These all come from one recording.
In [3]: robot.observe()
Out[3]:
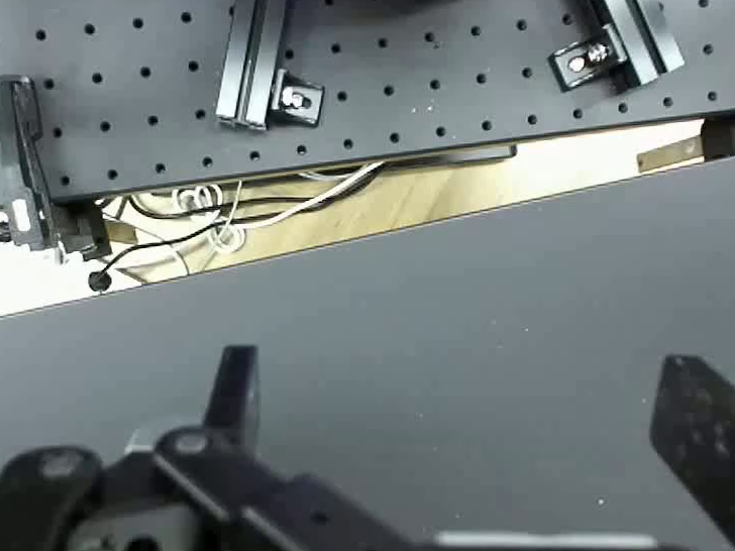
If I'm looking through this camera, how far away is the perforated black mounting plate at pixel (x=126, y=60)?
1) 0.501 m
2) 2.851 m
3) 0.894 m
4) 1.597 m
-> 1
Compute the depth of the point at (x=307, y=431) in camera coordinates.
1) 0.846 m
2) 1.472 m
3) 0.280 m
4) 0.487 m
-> 4
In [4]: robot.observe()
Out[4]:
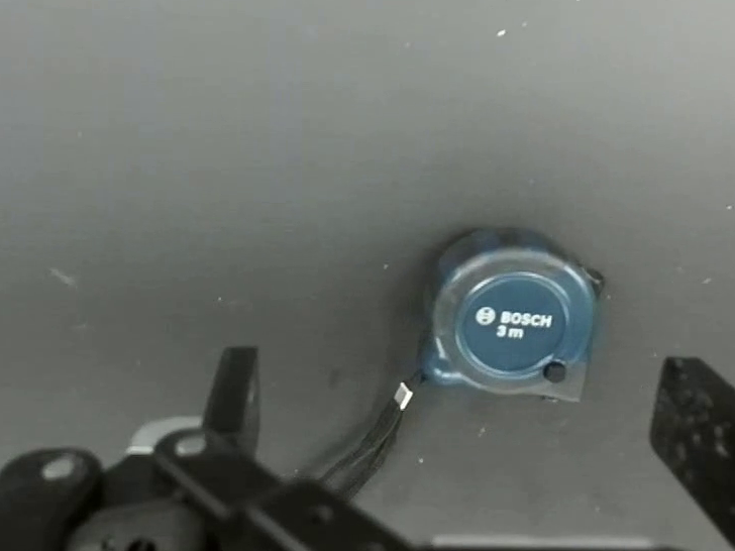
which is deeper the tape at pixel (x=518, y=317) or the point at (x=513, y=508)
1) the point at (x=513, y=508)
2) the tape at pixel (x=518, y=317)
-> 1
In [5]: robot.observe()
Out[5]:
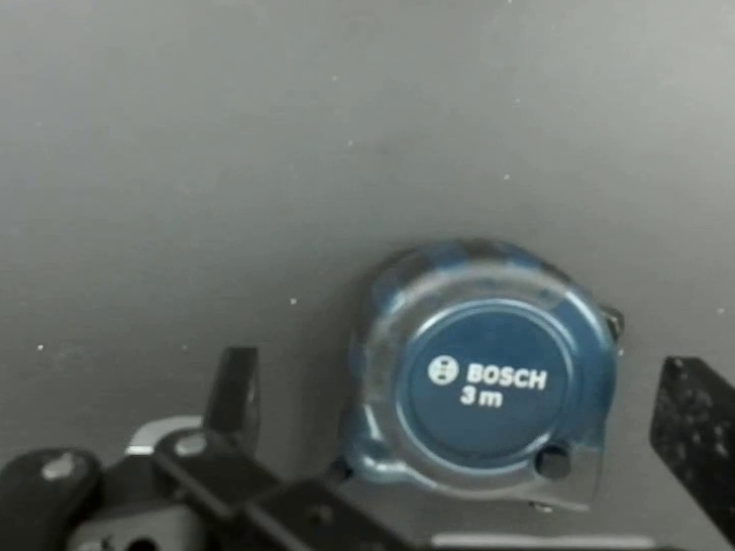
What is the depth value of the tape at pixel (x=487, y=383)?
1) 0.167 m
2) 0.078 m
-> 1
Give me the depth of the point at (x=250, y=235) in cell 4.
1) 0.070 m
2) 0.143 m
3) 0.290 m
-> 3
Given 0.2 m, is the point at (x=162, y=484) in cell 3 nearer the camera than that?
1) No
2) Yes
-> 2
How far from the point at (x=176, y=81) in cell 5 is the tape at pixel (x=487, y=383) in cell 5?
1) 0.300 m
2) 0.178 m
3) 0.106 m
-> 3
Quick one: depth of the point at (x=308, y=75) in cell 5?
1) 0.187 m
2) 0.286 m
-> 1
